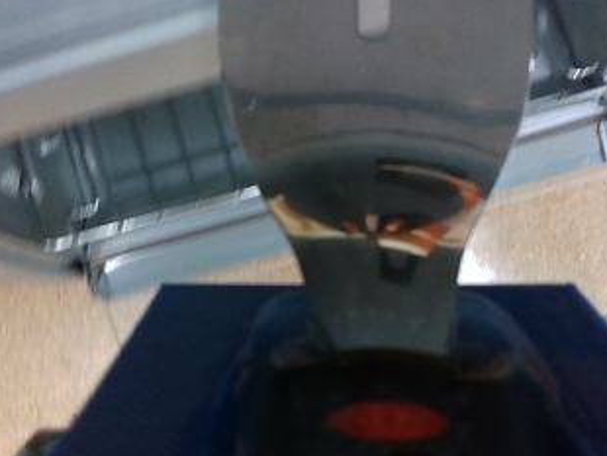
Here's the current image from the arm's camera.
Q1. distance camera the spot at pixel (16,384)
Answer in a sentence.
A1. The camera sees the spot at pixel (16,384) at a depth of 39.5 cm.

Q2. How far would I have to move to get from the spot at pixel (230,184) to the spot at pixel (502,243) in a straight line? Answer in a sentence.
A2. The distance separating the spot at pixel (230,184) and the spot at pixel (502,243) is roughly 18.4 cm.

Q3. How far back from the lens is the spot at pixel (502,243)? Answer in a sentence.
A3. The spot at pixel (502,243) is at a depth of 38.1 cm.

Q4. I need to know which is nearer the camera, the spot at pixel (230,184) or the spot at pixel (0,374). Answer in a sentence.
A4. Checking the spot at pixel (230,184) against the spot at pixel (0,374), the one with less depth is the spot at pixel (230,184).

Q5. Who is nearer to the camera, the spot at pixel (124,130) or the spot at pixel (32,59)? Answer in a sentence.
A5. Comparing how far the spot at pixel (124,130) and the spot at pixel (32,59) are from the camera, the nearer is the spot at pixel (32,59).

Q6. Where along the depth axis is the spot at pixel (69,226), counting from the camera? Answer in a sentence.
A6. From where the picture was taken, the spot at pixel (69,226) is about 27.0 cm away.

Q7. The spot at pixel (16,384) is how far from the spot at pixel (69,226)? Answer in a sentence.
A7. Going straight from the spot at pixel (69,226) to the spot at pixel (16,384) covers 18.2 cm.

